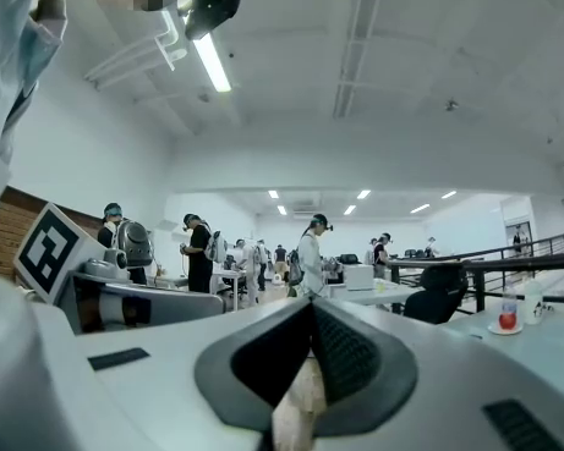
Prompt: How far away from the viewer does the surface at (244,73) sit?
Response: I'd estimate 2.06 metres.

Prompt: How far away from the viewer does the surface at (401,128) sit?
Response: I'd estimate 2.47 metres.

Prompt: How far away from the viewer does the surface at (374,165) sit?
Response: I'd estimate 2.57 metres.

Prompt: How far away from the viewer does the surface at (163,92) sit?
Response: I'd estimate 2.21 metres.

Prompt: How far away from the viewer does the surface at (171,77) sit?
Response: I'd estimate 1.97 metres.

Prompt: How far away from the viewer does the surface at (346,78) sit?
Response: I'd estimate 1.96 metres.

